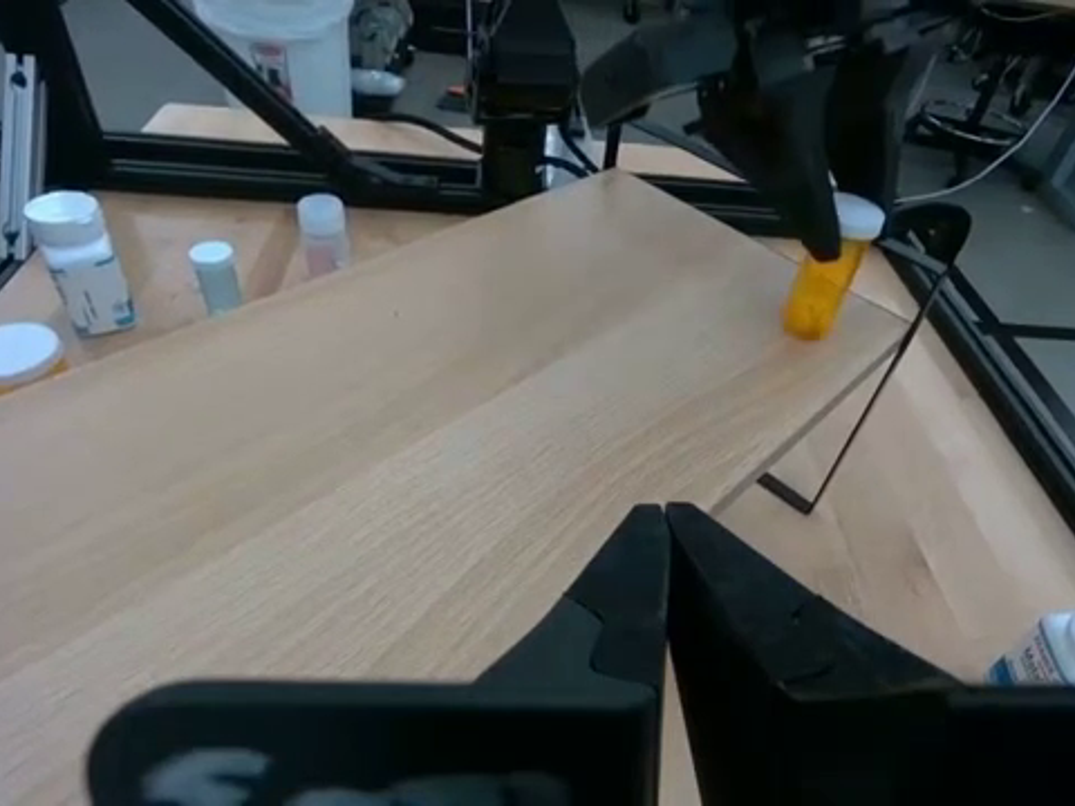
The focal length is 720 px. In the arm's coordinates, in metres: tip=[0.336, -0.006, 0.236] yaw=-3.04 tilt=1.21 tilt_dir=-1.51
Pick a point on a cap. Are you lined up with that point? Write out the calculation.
Cap: pixel (7, 354)
Going straight down, the gripper lands at: (587, 793)
Error right in the picture ≈ -0.295 m
Error up in the picture ≈ 0.224 m
Picture right, in the arm's axes = (cos(yaw), sin(yaw)) = (cos(-3.04), sin(-3.04)) = (-0.995, -0.101)
Picture up, in the arm's axes = (-sin(yaw), cos(yaw)) = (0.101, -0.995)
Move = error right × picture right + error up × picture up = -0.295 × (-0.995, -0.101) + 0.224 × (0.101, -0.995) = (0.316, -0.193) m
Target = tip + move = (0.336, -0.006) + (0.316, -0.193) = (0.652, -0.199) m
Distance to move = √(0.316² + (-0.193)²) = 0.370 m
Lined up (within 0.02 m)? 0.370 ≥ 0.02, so no
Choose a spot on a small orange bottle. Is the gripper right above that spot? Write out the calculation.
Small orange bottle: pixel (823, 278)
Going straight down, the gripper lands at: (587, 793)
Error right in the picture ≈ 0.097 m
Error up in the picture ≈ 0.200 m
Picture right, in the arm's axes = (cos(yaw), sin(yaw)) = (cos(-3.04), sin(-3.04)) = (-0.995, -0.101)
Picture up, in the arm's axes = (-sin(yaw), cos(yaw)) = (0.101, -0.995)
Move = error right × picture right + error up × picture up = 0.097 × (-0.995, -0.101) + 0.200 × (0.101, -0.995) = (-0.076, -0.209) m
Target = tip + move = (0.336, -0.006) + (-0.076, -0.209) = (0.260, -0.215) m
Distance to move = √((-0.076)² + (-0.209)²) = 0.222 m
Lined up (within 0.02 m)? 0.222 ≥ 0.02, so no
